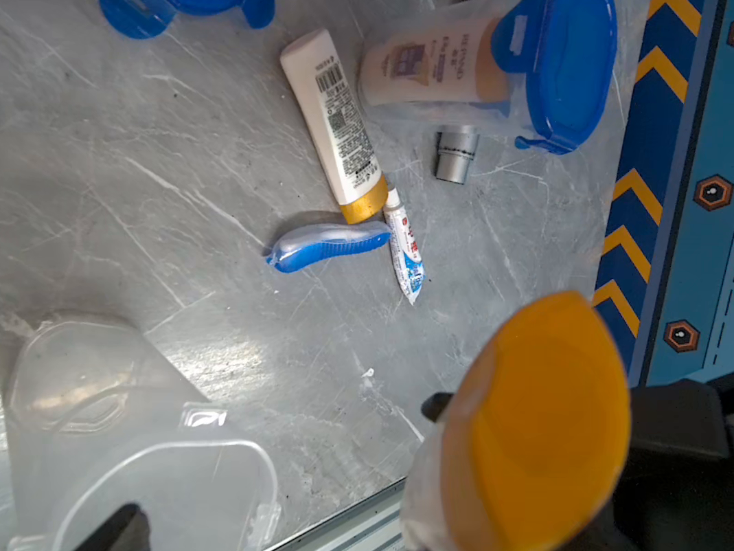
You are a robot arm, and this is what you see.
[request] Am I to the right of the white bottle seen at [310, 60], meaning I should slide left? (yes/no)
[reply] Yes
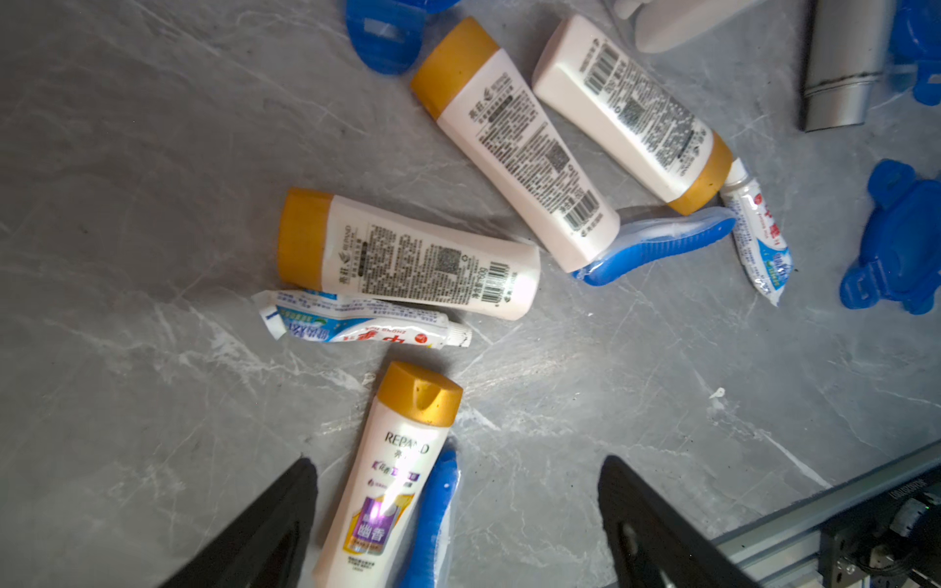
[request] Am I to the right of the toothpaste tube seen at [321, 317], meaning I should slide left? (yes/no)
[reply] Yes
